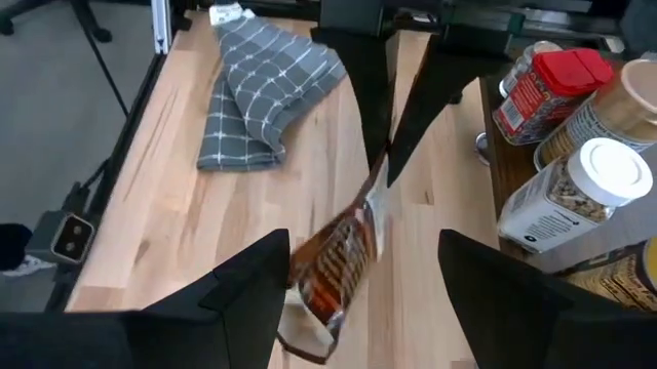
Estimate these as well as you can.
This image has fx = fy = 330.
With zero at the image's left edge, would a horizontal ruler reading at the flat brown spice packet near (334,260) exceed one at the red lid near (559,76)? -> No
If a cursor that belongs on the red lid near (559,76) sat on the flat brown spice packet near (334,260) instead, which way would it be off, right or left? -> Left
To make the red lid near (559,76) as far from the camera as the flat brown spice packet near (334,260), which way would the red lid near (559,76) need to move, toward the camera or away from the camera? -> Toward the camera
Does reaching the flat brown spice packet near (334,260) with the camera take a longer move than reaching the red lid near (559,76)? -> No
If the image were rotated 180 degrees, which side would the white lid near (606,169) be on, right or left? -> Left
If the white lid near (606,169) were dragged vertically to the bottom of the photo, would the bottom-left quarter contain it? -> No
